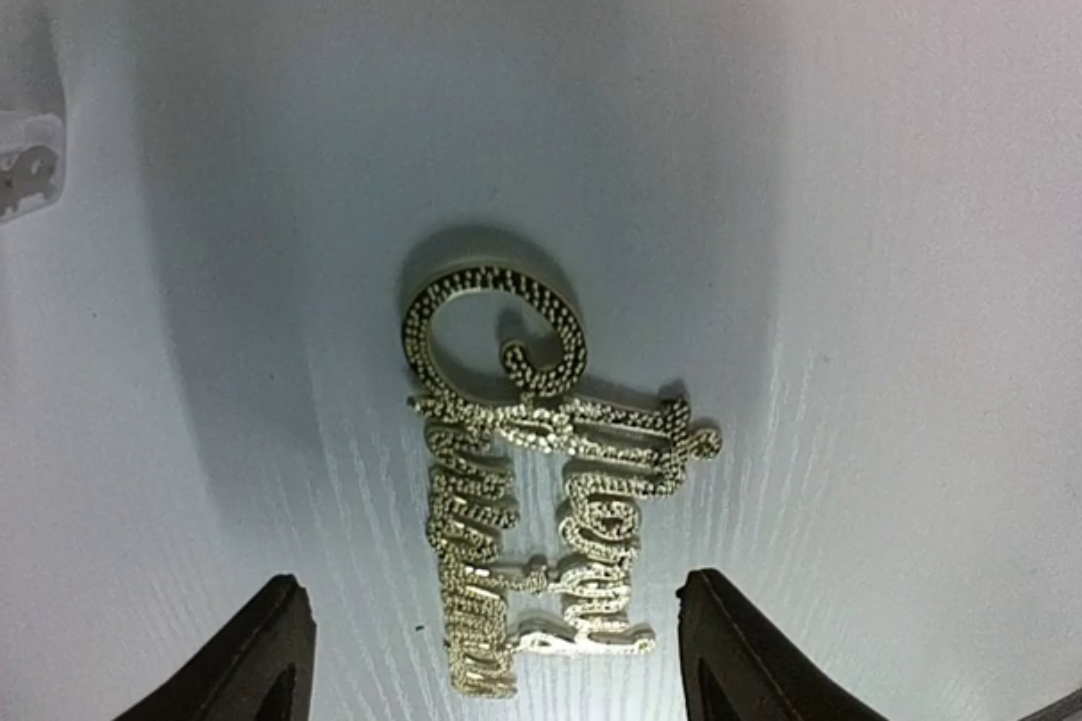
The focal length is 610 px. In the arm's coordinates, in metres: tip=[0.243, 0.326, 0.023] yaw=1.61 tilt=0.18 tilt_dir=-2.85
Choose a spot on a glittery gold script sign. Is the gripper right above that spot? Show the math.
Glittery gold script sign: at (629, 452)
Where the gripper would land: (501, 517)
Offset right in the picture ~ 0.025 m
Offset up in the picture ~ 0.015 m
Picture right, in the arm's axes = (cos(yaw), sin(yaw)) = (cos(1.61), sin(1.61)) = (-0.039, 0.999)
Picture up, in the arm's axes = (-sin(yaw), cos(yaw)) = (-0.999, -0.039)
Move = offset right * picture right + offset up * picture up = 0.025 * (-0.039, 0.999) + 0.015 * (-0.999, -0.039) = (-0.016, 0.024) m
New position = tip + move = (0.243, 0.326) + (-0.016, 0.024) = (0.227, 0.350) m
Length of the move = sqrt((-0.016)**2 + 0.024**2) = 0.029 m
Lined up (within 0.02 m)? 0.029 >= 0.02, so no
